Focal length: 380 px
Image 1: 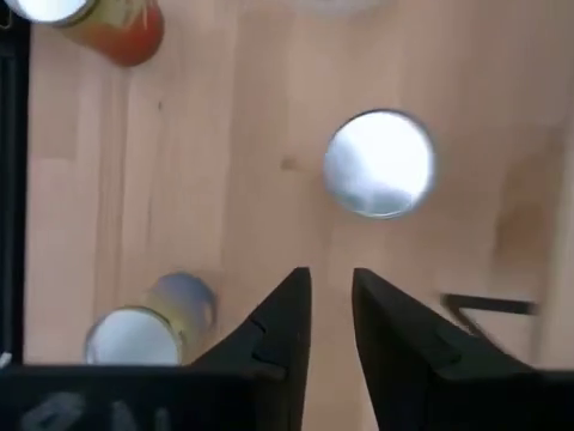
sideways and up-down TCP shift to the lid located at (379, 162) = 0.04 m to the right, 0.00 m up
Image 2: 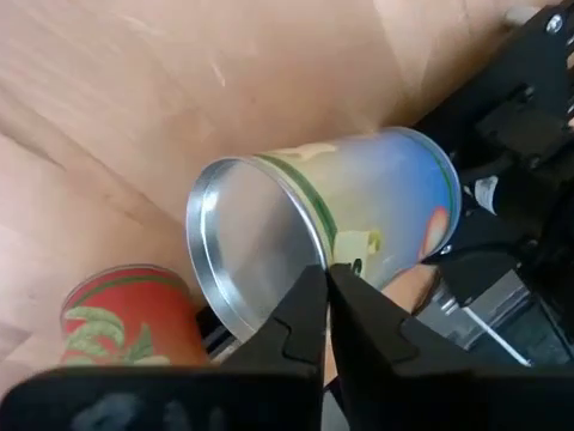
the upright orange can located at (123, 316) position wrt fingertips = 0.09 m to the left, 0.05 m down, 0.05 m forward
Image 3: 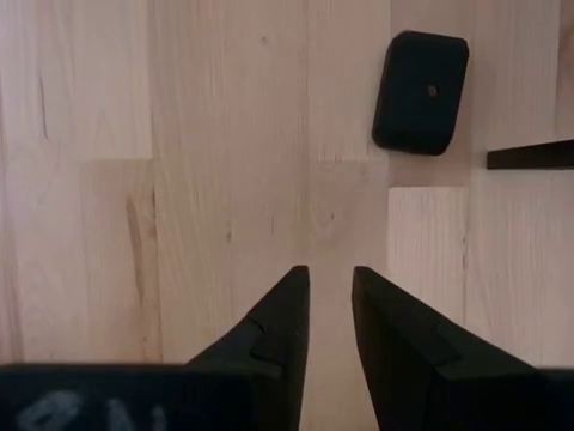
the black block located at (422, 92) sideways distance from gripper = 0.06 m to the right
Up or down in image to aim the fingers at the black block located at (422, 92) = up
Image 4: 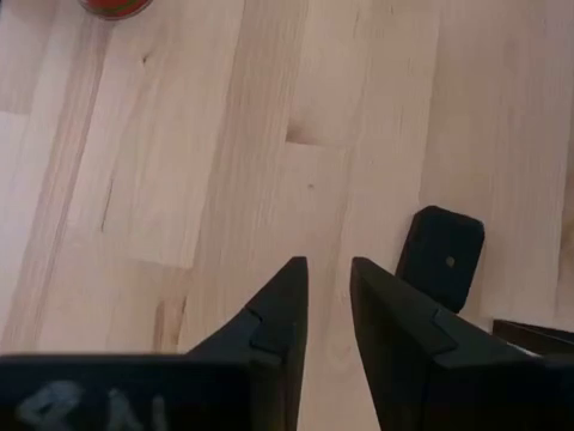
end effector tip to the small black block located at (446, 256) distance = 0.15 m
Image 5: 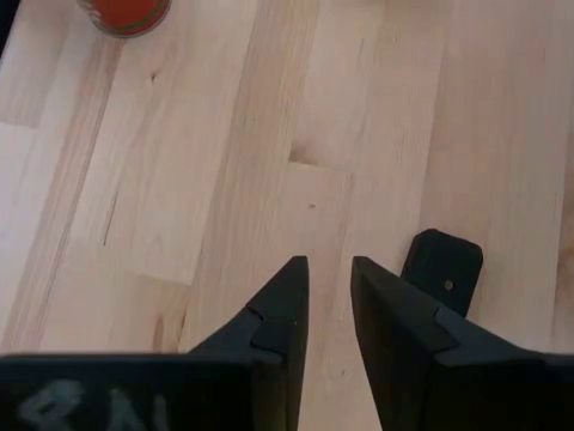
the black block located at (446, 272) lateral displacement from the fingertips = 0.08 m to the right
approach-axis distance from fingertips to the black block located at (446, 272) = 0.11 m
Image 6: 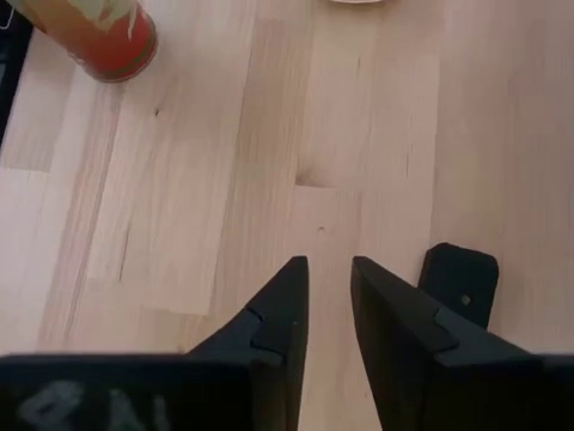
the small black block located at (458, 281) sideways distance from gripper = 0.09 m to the right
